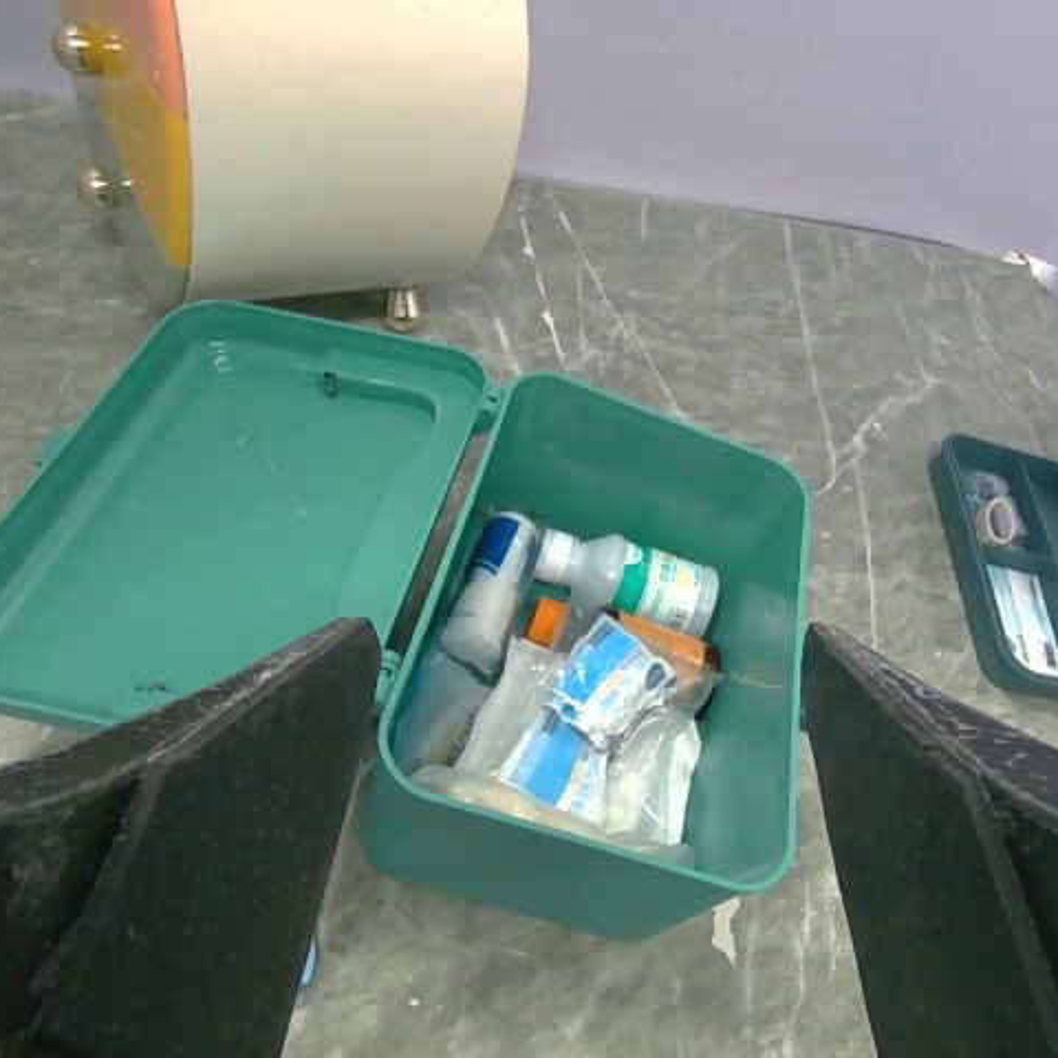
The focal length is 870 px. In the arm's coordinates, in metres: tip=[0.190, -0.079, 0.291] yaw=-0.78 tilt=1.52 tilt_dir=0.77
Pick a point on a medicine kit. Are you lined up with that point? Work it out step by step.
Medicine kit: at (243, 497)
Going straight down, the gripper lands at: (389, 958)
Offset right in the picture ≈ -0.102 m
Offset up in the picture ≈ 0.160 m
Picture right, in the arm's axes = (cos(yaw), sin(yaw)) = (cos(-0.78), sin(-0.78)) = (0.711, -0.703)
Picture up, in the arm's axes = (-sin(yaw), cos(yaw)) = (0.703, 0.711)
Move = offset right × picture right + offset up × picture up = -0.102 × (0.711, -0.703) + 0.160 × (0.703, 0.711) = (0.040, 0.185) m
Goal = tip + move = (0.190, -0.079) + (0.040, 0.185) = (0.230, 0.106) m
Length of the move = √(0.040² + 0.185²) = 0.189 m
Lined up (within 0.02 m)? 0.189 ≥ 0.02, so no
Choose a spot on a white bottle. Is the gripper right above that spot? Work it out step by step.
White bottle: at (607, 571)
Going straight down, the gripper lands at: (389, 958)
Offset right in the picture ≈ 0.077 m
Offset up in the picture ≈ 0.188 m
Picture right, in the arm's axes = (cos(yaw), sin(yaw)) = (cos(-0.78), sin(-0.78)) = (0.711, -0.703)
Picture up, in the arm's axes = (-sin(yaw), cos(yaw)) = (0.703, 0.711)
Move = offset right × picture right + offset up × picture up = 0.077 × (0.711, -0.703) + 0.188 × (0.703, 0.711) = (0.187, 0.080) m
Goal = tip + move = (0.190, -0.079) + (0.187, 0.080) = (0.377, 0.001) m
Length of the move = √(0.187² + 0.080²) = 0.203 m
Lined up (within 0.02 m)? 0.203 ≥ 0.02, so no
